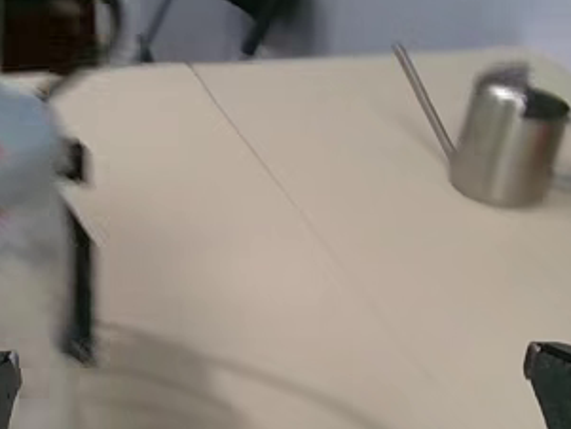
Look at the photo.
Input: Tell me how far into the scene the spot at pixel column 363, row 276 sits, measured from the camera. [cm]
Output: About 48.7 cm
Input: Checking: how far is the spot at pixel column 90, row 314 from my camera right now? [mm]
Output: About 185 mm
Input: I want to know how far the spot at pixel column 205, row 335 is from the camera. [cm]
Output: About 41.6 cm
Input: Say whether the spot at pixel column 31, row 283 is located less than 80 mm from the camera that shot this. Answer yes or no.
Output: No
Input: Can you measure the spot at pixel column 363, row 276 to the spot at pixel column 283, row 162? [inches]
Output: About 6.2 in
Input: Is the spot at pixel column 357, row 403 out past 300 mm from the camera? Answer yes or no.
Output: Yes
